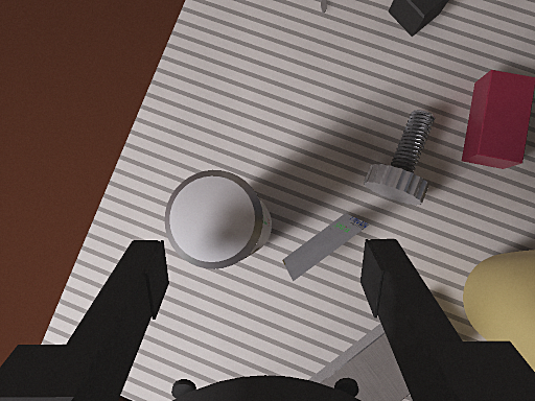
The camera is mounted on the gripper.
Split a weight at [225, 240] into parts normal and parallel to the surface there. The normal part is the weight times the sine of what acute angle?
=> 90°.
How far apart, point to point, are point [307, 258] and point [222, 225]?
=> 11.2 centimeters.
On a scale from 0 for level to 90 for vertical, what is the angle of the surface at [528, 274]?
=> 87°.
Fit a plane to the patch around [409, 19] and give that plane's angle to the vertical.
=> 0°.
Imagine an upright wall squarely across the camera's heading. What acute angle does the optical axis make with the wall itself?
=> 6°.
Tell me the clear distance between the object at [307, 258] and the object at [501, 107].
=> 10.8 centimeters.
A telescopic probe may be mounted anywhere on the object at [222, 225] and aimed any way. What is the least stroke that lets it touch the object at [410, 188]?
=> 8.1 centimeters.
